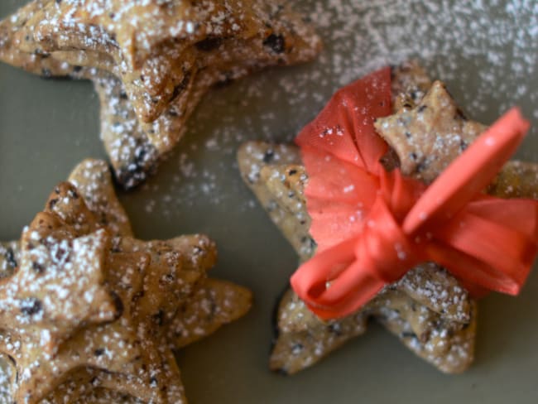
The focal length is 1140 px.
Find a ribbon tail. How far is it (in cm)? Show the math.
Position in the image: (467, 174)
Edge pixels: (407, 233), (523, 119)
Span in pixels = sqrt((523 - 407)^2 + (233 - 119)^2) = 163 px
True span: about 4.0 cm
Depth = focal length * true span / span in pixels = 1140 * 4.0 / 163 = 28.0 cm
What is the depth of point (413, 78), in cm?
34.5
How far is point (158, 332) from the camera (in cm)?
33.1
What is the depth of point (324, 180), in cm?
31.5
